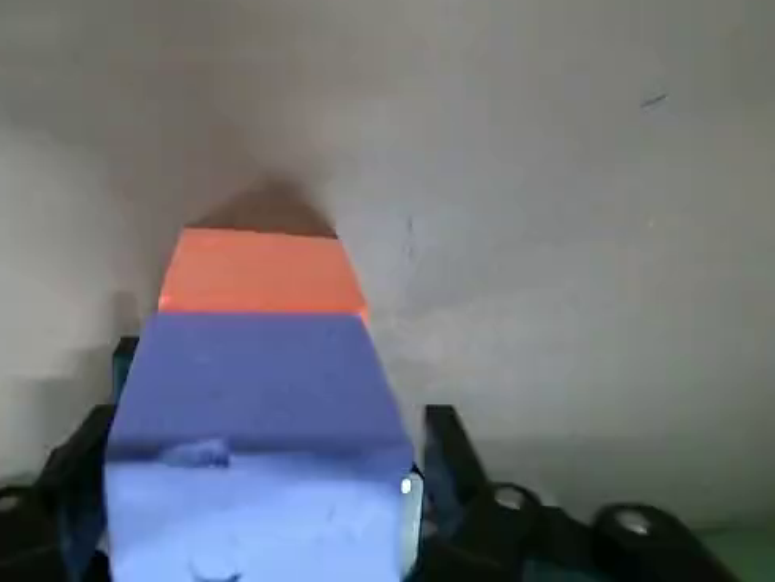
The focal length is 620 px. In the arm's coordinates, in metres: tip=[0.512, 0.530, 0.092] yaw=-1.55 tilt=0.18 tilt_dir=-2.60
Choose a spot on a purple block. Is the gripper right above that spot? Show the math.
Purple block: at (255, 449)
Where the gripper would land: (279, 419)
Gap right in the image ~ -0.005 m
Gap up in the image ~ 0.019 m, after correcting for the viewing angle (in raw pixels, the point is below the landing spot)
Image right, in the arm's axes = (cos(yaw), sin(yaw)) = (cos(-1.55), sin(-1.55)) = (0.021, -1.000)
Image up, in the arm's axes = (-sin(yaw), cos(yaw)) = (1.000, 0.021)
Move = gap right * image right + gap up * image up = -0.005 * (0.021, -1.000) + 0.019 * (1.000, 0.021) = (0.019, 0.005) m
New position = tip + move = (0.512, 0.530) + (0.019, 0.005) = (0.531, 0.535) m
Length of the move = sqrt(0.019**2 + 0.005**2) = 0.01965 m
Lined up (within 0.02 m)? 0.01965 < 0.02, so yes
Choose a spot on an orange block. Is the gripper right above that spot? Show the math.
Orange block: at (265, 275)
Where the gripper would land: (279, 419)
Gap right in the image ~ -0.002 m
Gap up in the image ~ 0.019 m
Image right, in the arm's axes = (cos(yaw), sin(yaw)) = (cos(-1.55), sin(-1.55)) = (0.021, -1.000)
Image up, in the arm's axes = (-sin(yaw), cos(yaw)) = (1.000, 0.021)
Move = gap right * image right + gap up * image up = -0.002 * (0.021, -1.000) + 0.019 * (1.000, 0.021) = (0.019, 0.002) m
New position = tip + move = (0.512, 0.530) + (0.019, 0.002) = (0.531, 0.532) m
Length of the move = sqrt(0.019**2 + 0.002**2) = 0.019 m
Lined up (within 0.02 m)? 0.019 < 0.02, so yes
